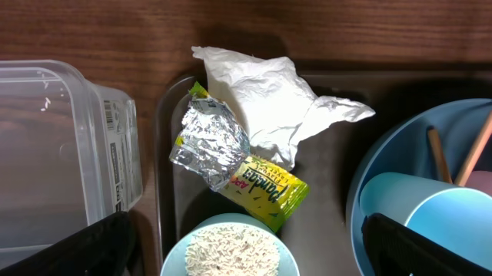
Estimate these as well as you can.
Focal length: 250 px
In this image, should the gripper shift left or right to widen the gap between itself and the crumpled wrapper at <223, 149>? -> right
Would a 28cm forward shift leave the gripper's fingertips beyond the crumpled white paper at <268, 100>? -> Yes.
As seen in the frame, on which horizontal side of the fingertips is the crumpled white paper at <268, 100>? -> right
